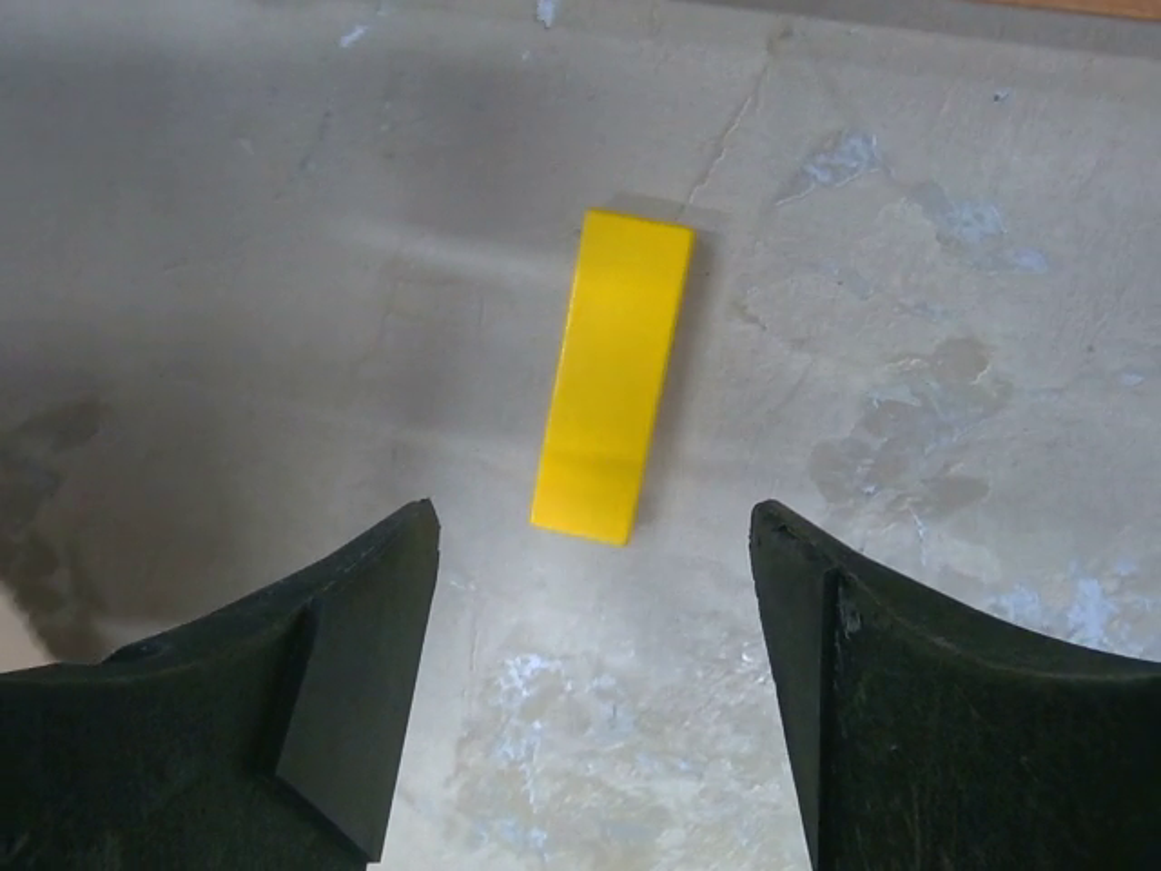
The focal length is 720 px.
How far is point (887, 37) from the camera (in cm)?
18.0
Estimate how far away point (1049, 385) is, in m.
0.191
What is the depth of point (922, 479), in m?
0.199
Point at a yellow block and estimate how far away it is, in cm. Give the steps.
Location: (635, 258)
Opposite edges: (574, 533), (642, 219)
Size in the image = sqrt((642 - 574)^2 + (533 - 219)^2) = 321 px
Real size ≈ 8.6 cm
Depth = focal length * real size / size in the image = 720 * 8.6 / 321 = 19.3 cm
